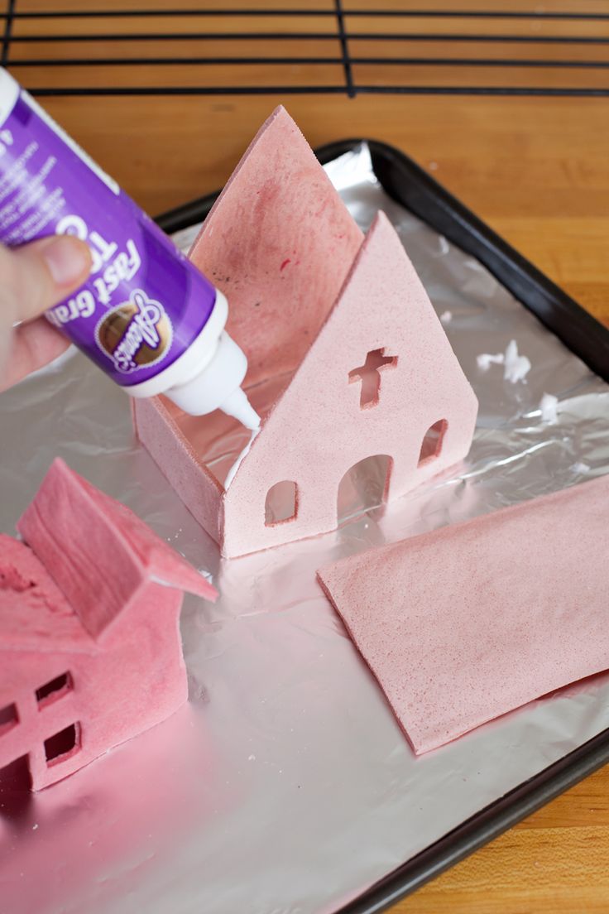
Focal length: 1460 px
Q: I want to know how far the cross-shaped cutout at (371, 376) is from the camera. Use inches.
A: 23.4 in
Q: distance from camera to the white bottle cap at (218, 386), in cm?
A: 50.0 cm
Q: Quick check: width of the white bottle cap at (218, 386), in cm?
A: 2.7 cm
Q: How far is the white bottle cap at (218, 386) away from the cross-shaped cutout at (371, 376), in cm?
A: 11.0 cm
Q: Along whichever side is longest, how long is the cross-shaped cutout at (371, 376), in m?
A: 0.026 m
